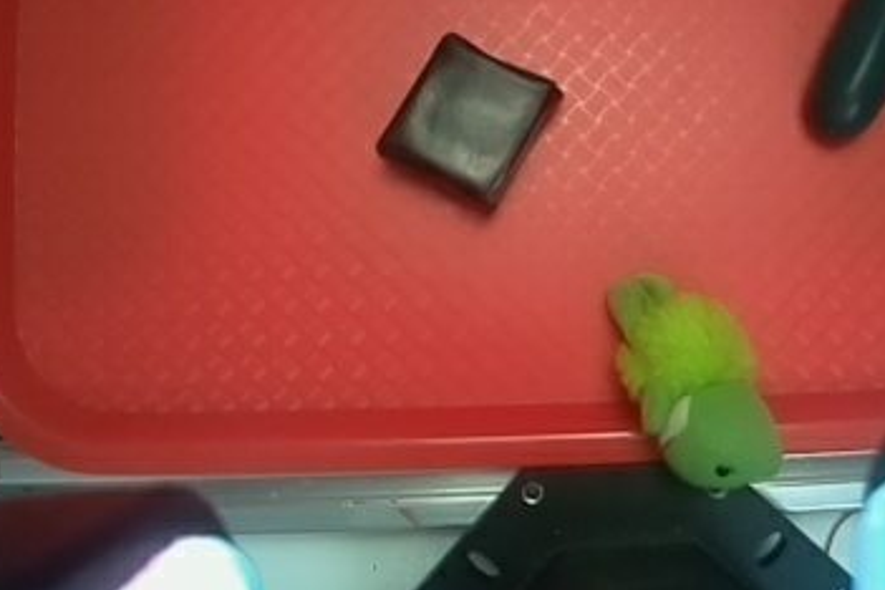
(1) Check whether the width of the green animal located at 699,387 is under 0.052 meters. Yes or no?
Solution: yes
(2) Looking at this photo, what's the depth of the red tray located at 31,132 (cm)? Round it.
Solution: 29 centimeters
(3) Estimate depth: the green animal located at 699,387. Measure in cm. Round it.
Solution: 25 centimeters
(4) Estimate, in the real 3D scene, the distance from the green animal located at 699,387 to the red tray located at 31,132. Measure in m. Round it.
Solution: 0.25 meters
